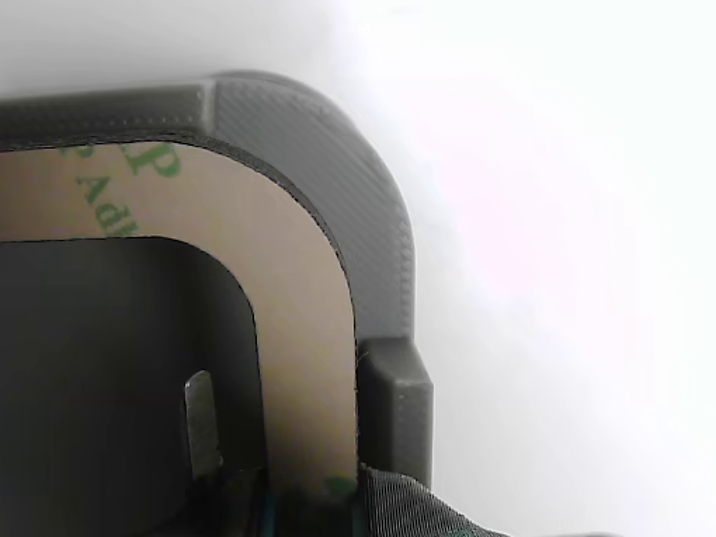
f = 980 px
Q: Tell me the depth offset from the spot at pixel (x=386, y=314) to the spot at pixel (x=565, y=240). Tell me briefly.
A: About 55 mm.
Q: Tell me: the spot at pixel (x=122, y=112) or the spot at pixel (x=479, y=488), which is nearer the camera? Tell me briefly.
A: Looks like the spot at pixel (x=122, y=112).
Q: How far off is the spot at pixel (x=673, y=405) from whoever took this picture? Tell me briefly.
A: Maybe 228 mm.
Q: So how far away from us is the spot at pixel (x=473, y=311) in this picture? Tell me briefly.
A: 219 mm or so.
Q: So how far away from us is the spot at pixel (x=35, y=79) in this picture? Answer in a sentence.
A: I'd say 199 mm.
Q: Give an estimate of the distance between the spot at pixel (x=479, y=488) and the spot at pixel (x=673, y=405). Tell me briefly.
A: Roughly 53 mm in a straight line.
